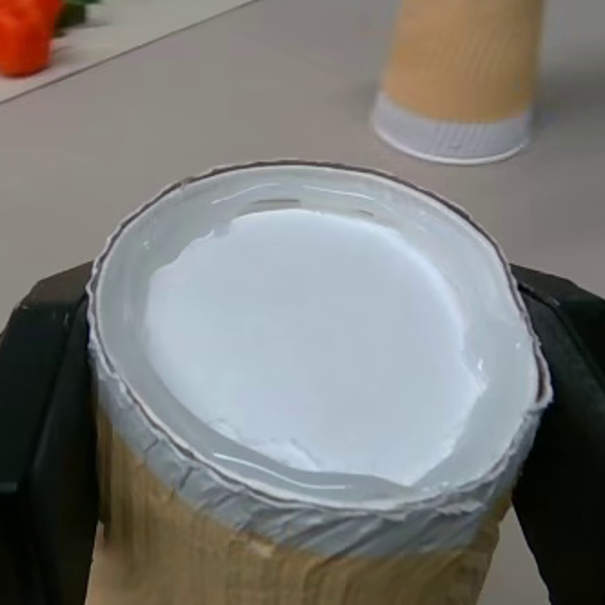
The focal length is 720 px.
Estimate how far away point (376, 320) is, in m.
0.079
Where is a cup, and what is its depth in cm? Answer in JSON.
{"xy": [456, 99], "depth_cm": 29.3}
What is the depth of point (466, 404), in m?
0.071
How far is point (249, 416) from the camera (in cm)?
6.9
